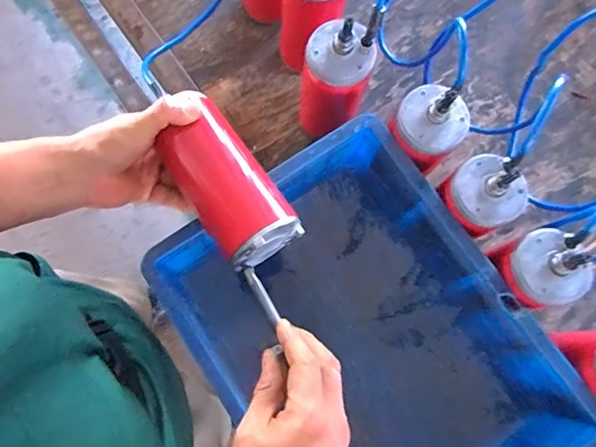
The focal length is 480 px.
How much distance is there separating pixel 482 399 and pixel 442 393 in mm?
44

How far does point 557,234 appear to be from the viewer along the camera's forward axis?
47.8 centimetres

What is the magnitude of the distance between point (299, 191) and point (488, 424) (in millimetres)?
339

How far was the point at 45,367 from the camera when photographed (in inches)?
11.84

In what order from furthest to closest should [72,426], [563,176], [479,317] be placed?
[563,176], [479,317], [72,426]

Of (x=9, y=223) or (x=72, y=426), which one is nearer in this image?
(x=72, y=426)

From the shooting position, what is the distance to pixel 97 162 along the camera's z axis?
41.5cm

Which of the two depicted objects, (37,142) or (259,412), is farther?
(37,142)

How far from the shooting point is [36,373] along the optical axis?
0.289 m

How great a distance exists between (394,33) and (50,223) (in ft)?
3.544

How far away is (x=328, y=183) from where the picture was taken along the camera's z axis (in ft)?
1.971

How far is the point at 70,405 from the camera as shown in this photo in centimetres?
30.9

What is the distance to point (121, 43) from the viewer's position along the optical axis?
1.489m

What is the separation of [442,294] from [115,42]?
4.360 ft

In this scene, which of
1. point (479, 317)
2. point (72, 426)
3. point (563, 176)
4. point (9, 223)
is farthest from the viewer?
point (563, 176)

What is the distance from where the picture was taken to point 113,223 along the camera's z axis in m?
1.346

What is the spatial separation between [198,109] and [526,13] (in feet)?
1.808

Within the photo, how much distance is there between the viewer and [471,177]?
0.487 m

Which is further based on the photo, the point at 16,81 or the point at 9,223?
the point at 16,81

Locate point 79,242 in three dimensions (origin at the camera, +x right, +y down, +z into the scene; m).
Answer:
(-0.620, 0.055, 1.335)

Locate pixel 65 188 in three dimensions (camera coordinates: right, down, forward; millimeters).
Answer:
(-203, -31, 410)

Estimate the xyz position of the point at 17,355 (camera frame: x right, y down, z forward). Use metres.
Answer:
(-0.167, 0.078, 0.277)

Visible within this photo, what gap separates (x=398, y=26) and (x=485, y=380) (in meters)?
0.492
